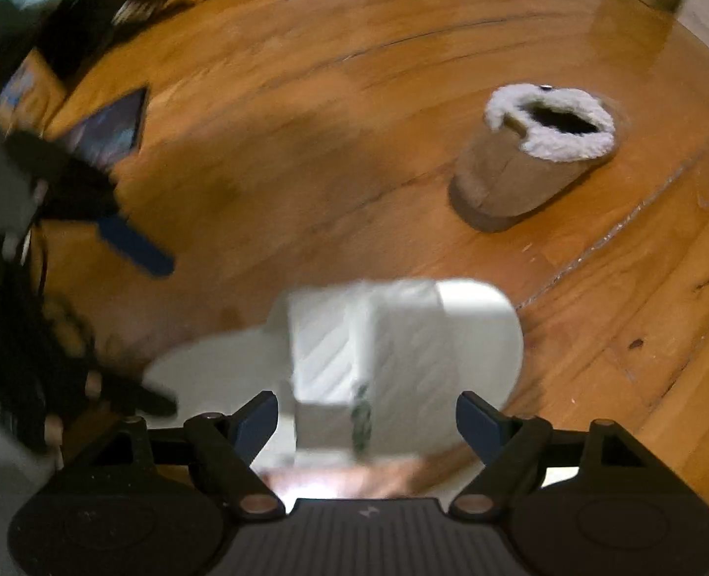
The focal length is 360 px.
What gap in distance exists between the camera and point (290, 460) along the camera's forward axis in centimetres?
22.6

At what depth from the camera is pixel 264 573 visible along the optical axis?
0.125 ft

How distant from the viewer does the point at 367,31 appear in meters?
0.42

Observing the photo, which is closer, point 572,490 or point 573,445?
point 572,490

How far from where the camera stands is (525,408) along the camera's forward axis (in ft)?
0.76

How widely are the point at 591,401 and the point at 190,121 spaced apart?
48.9 cm

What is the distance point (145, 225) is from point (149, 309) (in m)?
0.09

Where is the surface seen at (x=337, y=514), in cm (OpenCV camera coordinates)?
(-0.3, 3.7, 5.2)

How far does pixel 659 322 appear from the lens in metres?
0.24

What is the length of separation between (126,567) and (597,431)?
100 mm

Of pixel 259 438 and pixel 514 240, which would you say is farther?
pixel 514 240

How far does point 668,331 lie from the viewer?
241mm

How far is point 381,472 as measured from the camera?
225 mm

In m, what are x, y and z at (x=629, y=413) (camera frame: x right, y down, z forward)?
(0.219, 0.097, 0.219)

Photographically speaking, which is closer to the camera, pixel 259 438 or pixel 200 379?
pixel 259 438

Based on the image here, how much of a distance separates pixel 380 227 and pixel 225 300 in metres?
0.14

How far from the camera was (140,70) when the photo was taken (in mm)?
447
